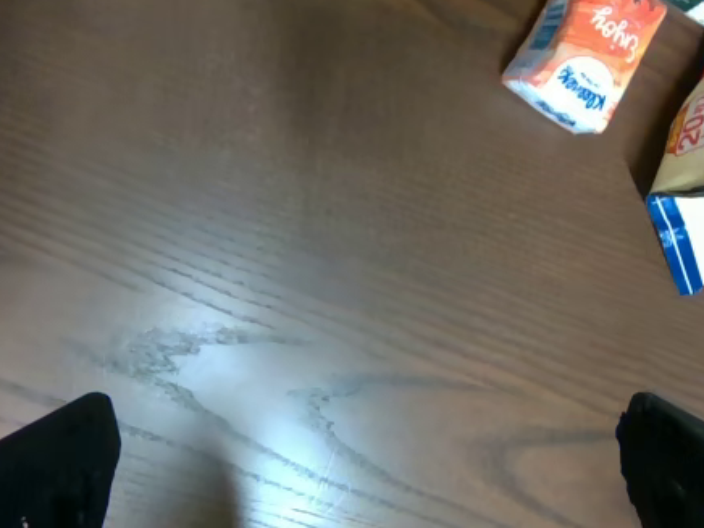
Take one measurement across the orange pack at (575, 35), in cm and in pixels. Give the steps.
Physical size ≈ 5.2 cm
Edge pixels: (541, 16), (634, 68)
Size in the image = √((634 − 541)² + (68 − 16)²) = 107 px
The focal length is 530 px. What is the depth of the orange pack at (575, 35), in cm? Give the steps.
Distance from the camera = focal length × physical size / size in the image = 530 × 5.2 / 107 = 25.8 cm
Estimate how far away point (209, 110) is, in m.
0.259
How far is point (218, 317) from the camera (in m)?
0.274
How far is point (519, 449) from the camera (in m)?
0.313
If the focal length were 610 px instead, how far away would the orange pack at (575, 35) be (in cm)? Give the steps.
Distance from the camera = focal length × physical size / size in the image = 610 × 5.2 / 107 = 29.6 cm
